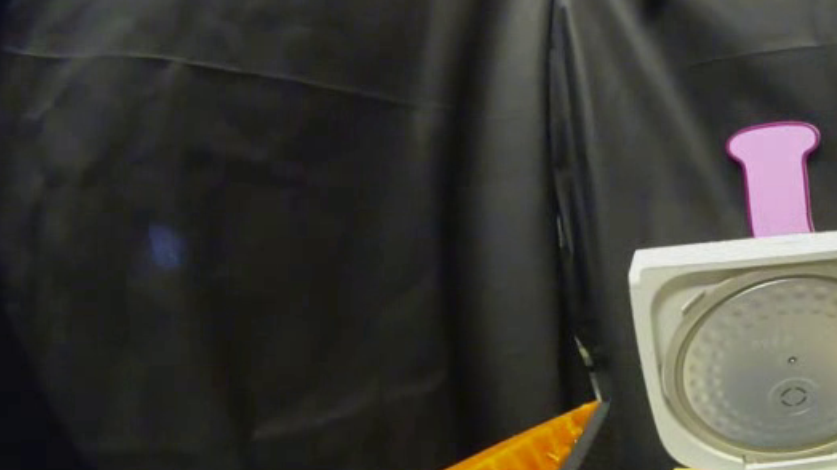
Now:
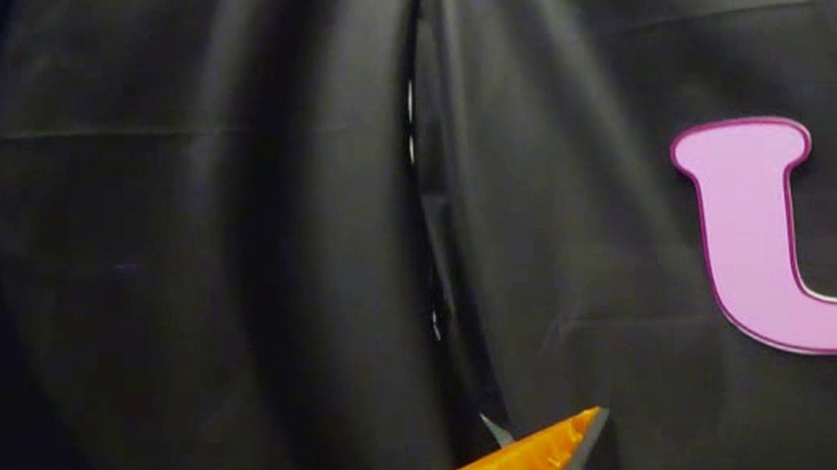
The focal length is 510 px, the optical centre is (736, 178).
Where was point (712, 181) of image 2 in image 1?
[754, 164]
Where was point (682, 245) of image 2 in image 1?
[733, 206]
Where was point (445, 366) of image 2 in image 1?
[558, 292]
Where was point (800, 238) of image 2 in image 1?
[813, 200]
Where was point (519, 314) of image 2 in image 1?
[618, 252]
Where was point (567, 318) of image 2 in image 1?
hidden
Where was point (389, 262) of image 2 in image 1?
[530, 211]
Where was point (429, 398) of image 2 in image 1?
[546, 313]
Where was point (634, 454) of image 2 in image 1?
hidden
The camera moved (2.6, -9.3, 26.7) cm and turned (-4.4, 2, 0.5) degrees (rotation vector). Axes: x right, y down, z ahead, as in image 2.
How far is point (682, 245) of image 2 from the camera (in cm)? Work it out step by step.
Match in image 1: (733, 206)
Lens distortion: too large to triangulate
Depth ≈ 52.4 cm
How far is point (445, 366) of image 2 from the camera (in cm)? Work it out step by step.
Match in image 1: (558, 292)
Lens distortion: too large to triangulate
Depth ≈ 46.6 cm
